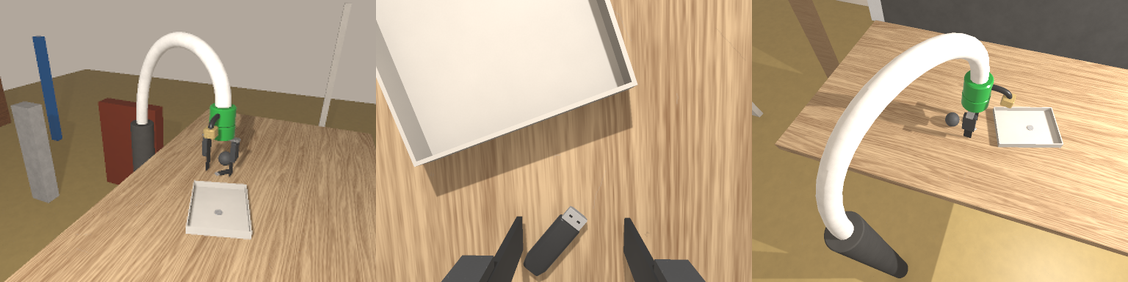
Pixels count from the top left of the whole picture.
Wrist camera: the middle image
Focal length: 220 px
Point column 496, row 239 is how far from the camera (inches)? 6.0 inches.
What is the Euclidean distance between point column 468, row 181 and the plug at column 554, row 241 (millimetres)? 69 millimetres.
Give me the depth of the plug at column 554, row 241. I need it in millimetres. 141 millimetres.
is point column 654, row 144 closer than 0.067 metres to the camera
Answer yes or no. No.
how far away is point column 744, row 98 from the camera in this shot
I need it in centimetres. 13.6 centimetres.
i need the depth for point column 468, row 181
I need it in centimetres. 14.8 centimetres.
